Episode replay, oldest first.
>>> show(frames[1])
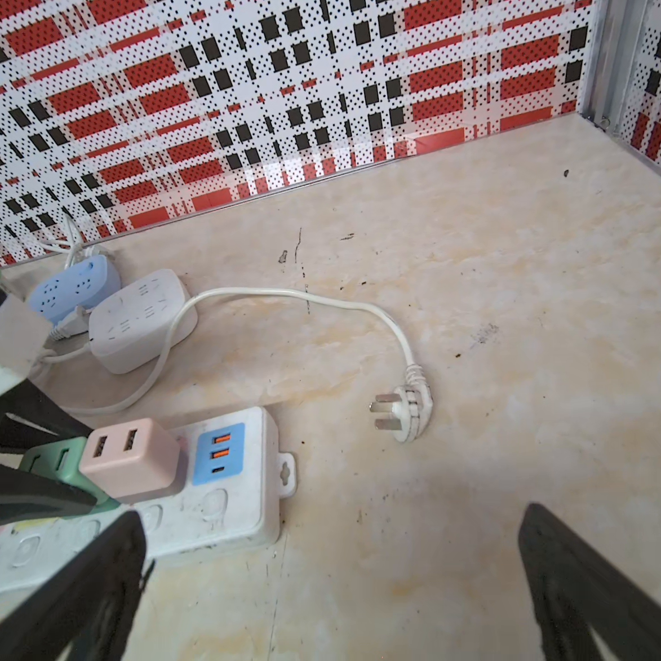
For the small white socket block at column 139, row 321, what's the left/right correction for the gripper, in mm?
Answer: 177 left
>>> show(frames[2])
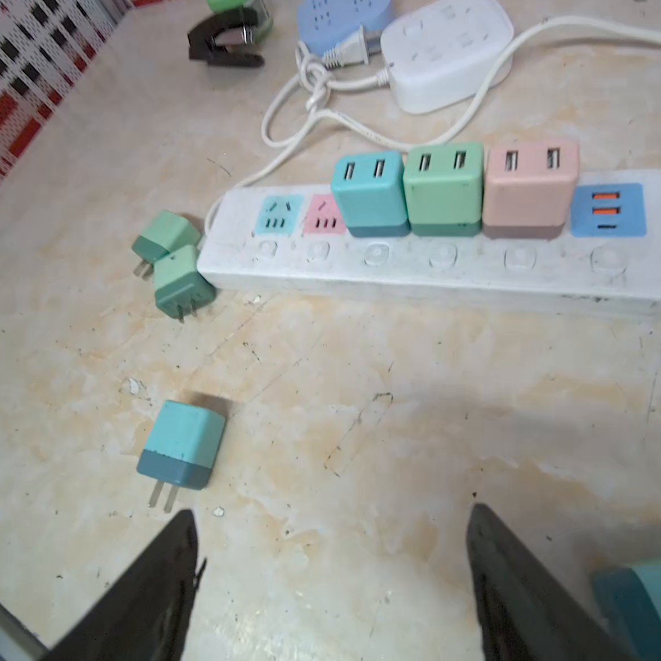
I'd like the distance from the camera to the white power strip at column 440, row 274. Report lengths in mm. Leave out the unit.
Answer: 226
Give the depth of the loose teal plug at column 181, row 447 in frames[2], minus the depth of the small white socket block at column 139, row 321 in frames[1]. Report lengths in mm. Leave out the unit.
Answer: -126
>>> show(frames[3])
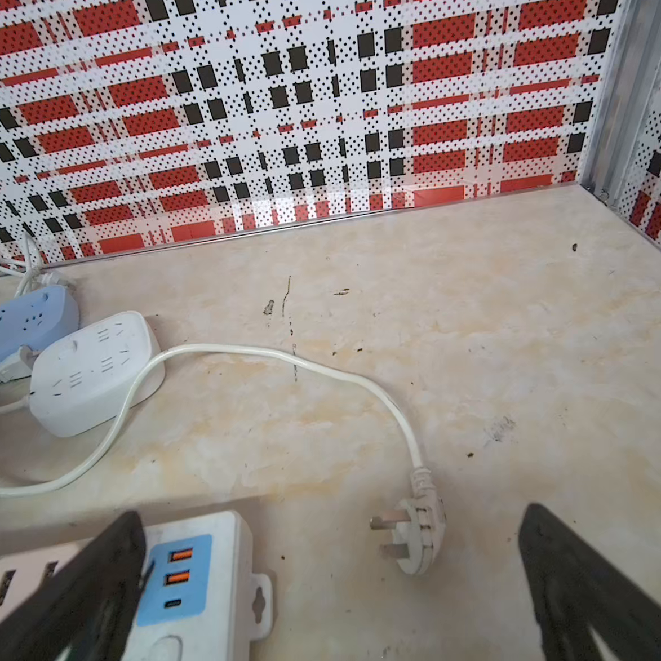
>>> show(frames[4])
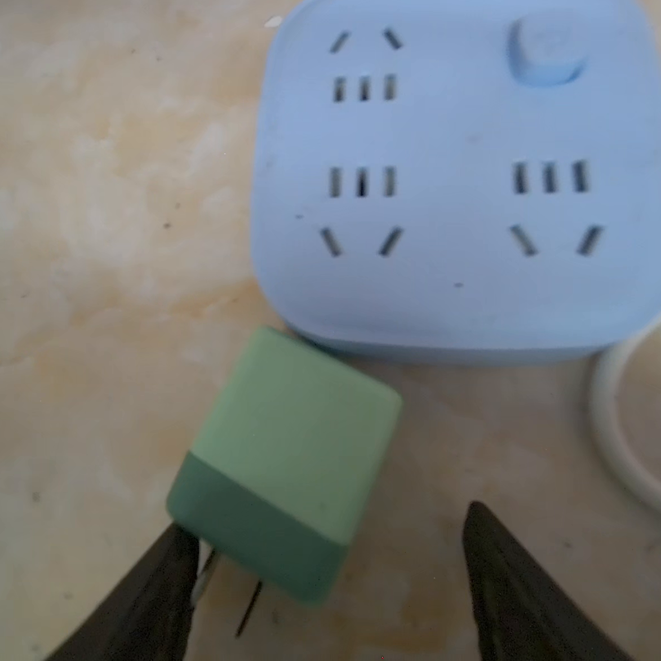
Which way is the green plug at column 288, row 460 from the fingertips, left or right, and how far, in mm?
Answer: 7 left
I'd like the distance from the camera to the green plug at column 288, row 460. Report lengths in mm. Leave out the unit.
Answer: 83
